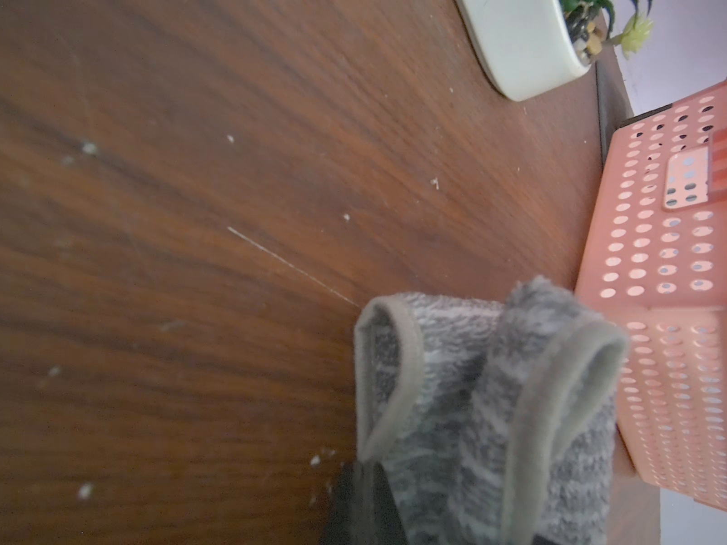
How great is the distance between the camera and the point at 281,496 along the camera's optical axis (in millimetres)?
84

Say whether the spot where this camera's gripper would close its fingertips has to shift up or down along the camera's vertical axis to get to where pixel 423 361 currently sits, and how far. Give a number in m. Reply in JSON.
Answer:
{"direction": "up", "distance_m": 0.032}

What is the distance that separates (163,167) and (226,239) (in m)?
0.021

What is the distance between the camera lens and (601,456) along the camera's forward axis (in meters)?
0.084

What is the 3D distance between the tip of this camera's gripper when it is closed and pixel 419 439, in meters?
0.020

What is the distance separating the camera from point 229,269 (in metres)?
0.083

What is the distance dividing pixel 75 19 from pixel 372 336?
0.102 m

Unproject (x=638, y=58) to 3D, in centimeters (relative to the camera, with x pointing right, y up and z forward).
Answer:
(37.9, 27.6, 45.0)

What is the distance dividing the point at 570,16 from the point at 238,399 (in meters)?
0.203

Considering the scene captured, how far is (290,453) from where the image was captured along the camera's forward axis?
0.087m

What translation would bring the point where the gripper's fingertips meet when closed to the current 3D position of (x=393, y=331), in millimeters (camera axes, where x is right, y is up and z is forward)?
(11, 39, 6)

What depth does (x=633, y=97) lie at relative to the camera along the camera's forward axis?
1.632 ft

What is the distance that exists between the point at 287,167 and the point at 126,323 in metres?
0.058

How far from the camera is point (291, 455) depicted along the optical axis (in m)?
0.087

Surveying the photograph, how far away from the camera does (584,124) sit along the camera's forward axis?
29.4cm

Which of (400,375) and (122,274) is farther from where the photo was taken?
(400,375)

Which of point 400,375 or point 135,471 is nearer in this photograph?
point 135,471

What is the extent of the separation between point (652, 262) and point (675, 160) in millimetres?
99

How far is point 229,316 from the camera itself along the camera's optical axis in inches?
3.22

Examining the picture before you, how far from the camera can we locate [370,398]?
3.91 inches

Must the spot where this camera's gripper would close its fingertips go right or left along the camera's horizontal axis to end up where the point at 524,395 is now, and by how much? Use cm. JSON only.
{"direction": "right", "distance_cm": 4.2}

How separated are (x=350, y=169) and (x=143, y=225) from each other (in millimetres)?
67

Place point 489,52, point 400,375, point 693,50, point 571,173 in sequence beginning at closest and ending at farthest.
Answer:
point 400,375
point 489,52
point 571,173
point 693,50

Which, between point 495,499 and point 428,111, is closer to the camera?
point 495,499

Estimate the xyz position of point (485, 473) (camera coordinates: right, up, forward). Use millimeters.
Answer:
(33, -51, 80)

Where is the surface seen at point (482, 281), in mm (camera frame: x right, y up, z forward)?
(63, -5, 162)

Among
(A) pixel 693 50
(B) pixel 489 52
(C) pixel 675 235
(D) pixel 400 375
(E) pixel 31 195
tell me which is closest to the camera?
(E) pixel 31 195
